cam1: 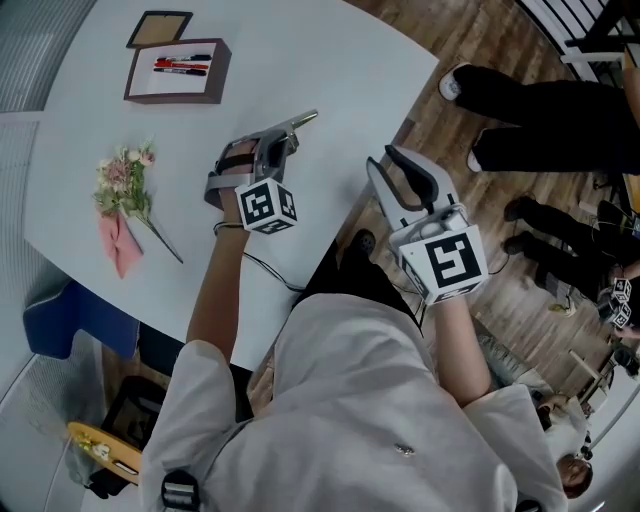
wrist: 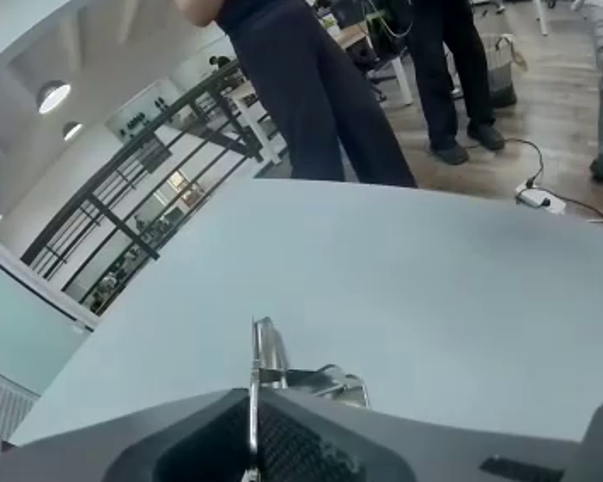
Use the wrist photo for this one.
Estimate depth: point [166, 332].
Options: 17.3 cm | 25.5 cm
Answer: 25.5 cm
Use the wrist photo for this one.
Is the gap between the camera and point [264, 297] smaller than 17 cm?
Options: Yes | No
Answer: No
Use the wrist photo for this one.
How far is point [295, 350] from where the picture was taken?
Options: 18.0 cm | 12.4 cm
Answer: 18.0 cm
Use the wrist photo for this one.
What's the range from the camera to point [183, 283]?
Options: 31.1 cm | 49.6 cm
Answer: 31.1 cm
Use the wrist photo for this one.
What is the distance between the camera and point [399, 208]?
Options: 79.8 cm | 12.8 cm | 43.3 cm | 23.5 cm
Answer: 23.5 cm
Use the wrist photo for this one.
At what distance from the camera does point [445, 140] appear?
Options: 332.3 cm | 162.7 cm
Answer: 162.7 cm
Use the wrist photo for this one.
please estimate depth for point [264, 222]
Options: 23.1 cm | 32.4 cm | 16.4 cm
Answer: 32.4 cm
